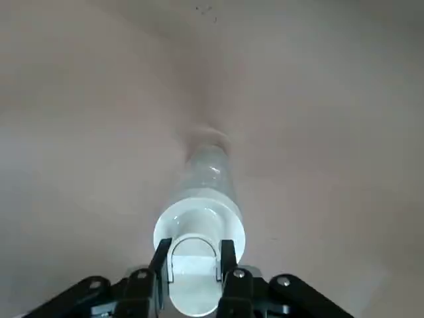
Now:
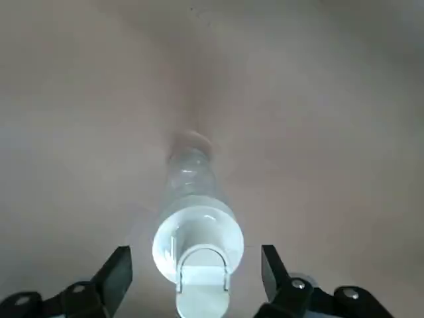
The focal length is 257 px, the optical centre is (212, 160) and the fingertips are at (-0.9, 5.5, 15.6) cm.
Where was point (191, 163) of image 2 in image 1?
[204, 159]
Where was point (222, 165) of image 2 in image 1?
[240, 161]
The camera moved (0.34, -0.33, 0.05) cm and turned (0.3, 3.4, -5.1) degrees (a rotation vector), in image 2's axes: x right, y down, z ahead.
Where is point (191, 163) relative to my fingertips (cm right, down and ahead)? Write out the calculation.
In image 1: (204, 159)
Lens distortion: small
Corrected for the turn = (204, 159) rotated by (-0.3, -3.4, 5.1) degrees = (189, 159)
Shift in y = 159 − 163 = -4 px, too small to triangulate
Depth ≈ 31.2 cm
Right of the camera = (x − centre x) × depth ÷ focal length = (191 − 212) × 31.2 ÷ 257 = -2.5 cm
Down from the camera = (y − centre y) × depth ÷ focal length = (163 − 160) × 31.2 ÷ 257 = 0.4 cm
From the fingertips = (right, down, depth) − fingertips = (-2.5, 0.4, 31.2) − (-0.9, 5.5, 15.6) = (-1.6, -5.1, 15.6) cm
Between the fingers? no
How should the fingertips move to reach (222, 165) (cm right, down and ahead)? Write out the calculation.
In image 1: (240, 161)
Lens distortion: small
Corrected for the turn = (240, 161) rotated by (-0.3, -3.4, 5.1) degrees = (224, 164)
Shift in x = 224 − 222 = 2 px, too small to triangulate
Depth ≈ 38.9 cm
Right of the camera ≈ 1.4 cm
Down from the camera ≈ 0.9 cm
From the fingertips = (right, down, depth) − fingertips = (1.4, 0.9, 38.9) − (-0.9, 5.5, 15.6) = (2.3, -4.6, 23.3) cm
Between the fingers? no
